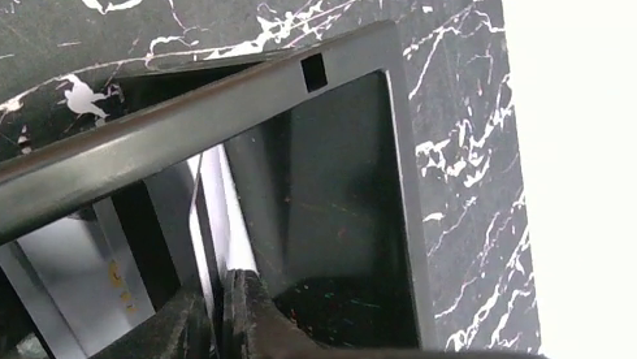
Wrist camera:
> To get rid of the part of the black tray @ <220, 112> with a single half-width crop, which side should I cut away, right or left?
left
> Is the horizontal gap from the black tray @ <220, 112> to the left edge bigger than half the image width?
no
